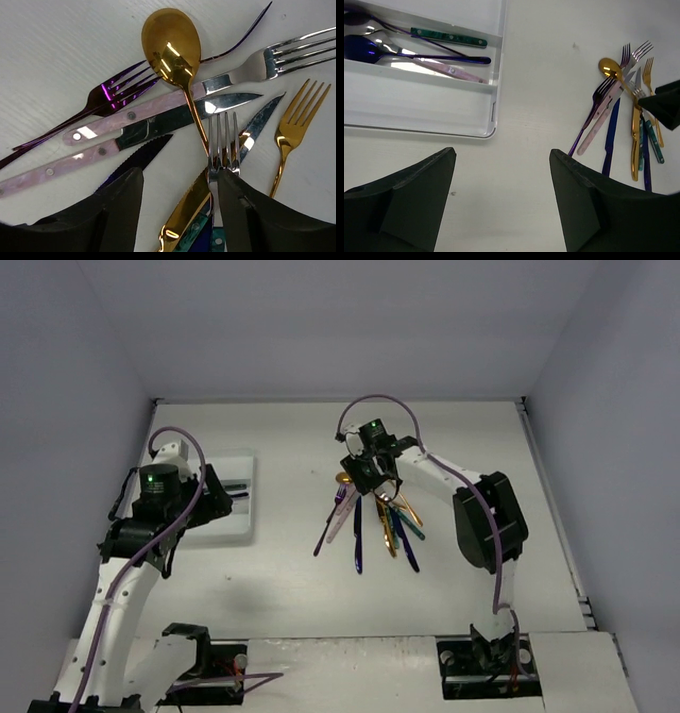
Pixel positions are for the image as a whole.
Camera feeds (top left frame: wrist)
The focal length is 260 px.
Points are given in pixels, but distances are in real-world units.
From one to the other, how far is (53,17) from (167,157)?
13.1 centimetres

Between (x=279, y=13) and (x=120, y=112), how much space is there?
137mm

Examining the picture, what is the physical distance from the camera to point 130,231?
0.111 meters

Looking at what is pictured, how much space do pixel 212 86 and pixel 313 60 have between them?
0.080 metres

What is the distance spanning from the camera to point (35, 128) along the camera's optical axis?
0.205m

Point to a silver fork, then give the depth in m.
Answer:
(287, 53), 0.191 m

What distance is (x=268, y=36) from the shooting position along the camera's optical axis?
0.190 m

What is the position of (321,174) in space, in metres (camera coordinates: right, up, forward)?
(0.132, -0.041, 0.214)

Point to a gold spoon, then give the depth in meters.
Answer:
(172, 42), 0.184 meters

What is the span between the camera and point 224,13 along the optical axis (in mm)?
187

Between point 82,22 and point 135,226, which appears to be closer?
point 135,226

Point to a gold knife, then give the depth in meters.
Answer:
(182,223), 0.218 meters

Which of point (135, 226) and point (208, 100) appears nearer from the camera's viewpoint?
point (135, 226)

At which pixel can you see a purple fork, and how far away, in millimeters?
(112,96), 198 millimeters

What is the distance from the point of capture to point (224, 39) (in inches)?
7.51

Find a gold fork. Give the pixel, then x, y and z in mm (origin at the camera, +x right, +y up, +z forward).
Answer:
(299, 114), at (104, 9, 200)

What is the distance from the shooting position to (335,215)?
222 mm

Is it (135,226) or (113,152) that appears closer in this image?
(135,226)

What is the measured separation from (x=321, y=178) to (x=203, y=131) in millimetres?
114

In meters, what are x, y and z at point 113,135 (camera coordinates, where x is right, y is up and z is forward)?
(-0.043, -0.008, 0.206)

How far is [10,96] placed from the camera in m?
0.200

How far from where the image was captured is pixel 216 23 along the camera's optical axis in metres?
0.188

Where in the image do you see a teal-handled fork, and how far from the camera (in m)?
[213,160], 0.207 m
